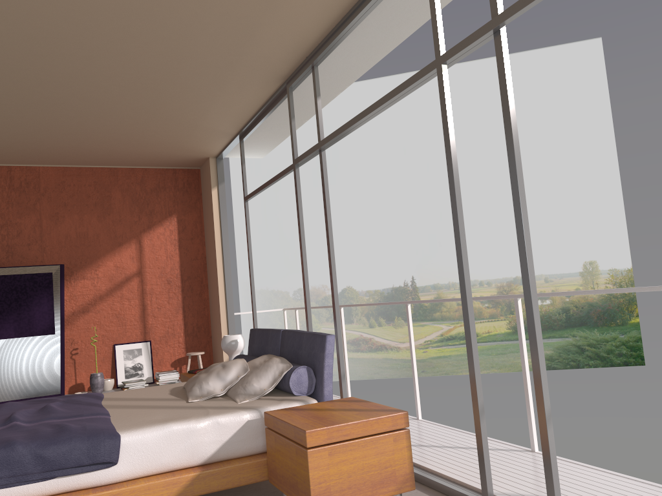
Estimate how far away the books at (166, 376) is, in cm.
722.5
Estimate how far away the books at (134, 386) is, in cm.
708.2
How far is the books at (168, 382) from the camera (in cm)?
722.3
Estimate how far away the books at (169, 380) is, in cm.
722.2
